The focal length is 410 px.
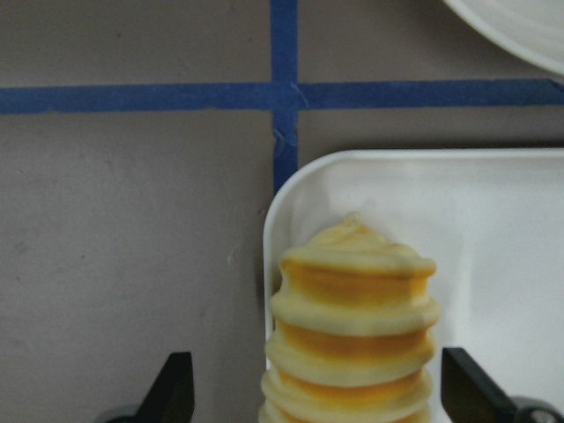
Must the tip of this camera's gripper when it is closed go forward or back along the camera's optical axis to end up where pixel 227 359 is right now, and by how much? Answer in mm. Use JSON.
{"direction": "forward", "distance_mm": 25}

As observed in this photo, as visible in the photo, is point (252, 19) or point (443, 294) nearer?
point (252, 19)

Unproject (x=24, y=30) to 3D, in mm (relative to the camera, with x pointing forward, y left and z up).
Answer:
(151, 97, 67)

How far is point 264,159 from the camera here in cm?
16.4

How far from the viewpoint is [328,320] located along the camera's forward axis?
0.436 feet

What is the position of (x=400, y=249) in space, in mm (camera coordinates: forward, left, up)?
(147, -42, -14)

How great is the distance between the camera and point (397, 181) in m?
0.162

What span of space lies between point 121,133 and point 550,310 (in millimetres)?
195

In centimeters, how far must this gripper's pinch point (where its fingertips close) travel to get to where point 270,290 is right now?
3.2

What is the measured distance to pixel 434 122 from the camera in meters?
0.160

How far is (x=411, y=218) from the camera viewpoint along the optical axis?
0.547ft

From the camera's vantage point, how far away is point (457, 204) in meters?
0.165

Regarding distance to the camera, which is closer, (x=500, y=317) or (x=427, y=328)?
(x=427, y=328)

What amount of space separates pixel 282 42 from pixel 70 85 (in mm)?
82

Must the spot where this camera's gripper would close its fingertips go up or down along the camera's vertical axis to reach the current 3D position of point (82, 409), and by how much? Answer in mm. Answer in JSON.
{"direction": "down", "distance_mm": 35}

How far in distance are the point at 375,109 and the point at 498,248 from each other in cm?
7.8

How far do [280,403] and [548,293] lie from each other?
0.123 m

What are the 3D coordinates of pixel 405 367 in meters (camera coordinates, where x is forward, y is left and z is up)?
(0.137, -0.041, -0.052)

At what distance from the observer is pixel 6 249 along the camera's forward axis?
0.172 m

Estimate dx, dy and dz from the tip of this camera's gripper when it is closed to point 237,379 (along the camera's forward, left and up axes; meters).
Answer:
(0.028, 0.033, -0.019)

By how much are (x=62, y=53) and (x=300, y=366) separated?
14.3cm

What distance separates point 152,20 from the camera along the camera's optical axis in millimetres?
151

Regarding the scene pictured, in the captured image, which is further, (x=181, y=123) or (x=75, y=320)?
(x=75, y=320)

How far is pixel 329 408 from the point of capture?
0.137 metres

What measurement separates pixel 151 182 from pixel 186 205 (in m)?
0.017
